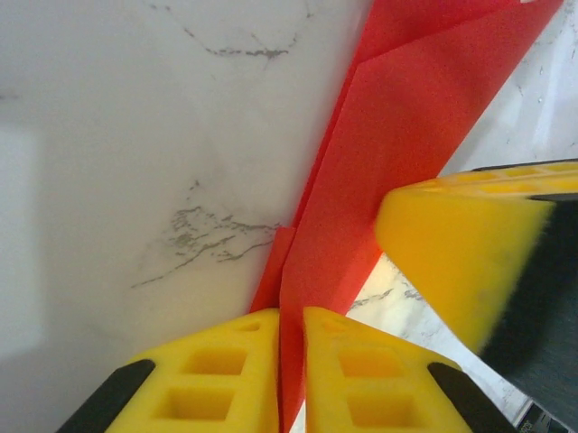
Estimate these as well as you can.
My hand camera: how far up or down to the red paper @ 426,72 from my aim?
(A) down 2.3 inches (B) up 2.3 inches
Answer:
(B)
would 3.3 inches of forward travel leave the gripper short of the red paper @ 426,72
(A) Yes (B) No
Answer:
(B)
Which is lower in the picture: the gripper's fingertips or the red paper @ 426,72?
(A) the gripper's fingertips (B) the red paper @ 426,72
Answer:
(A)
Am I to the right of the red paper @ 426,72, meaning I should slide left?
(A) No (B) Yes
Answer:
(A)
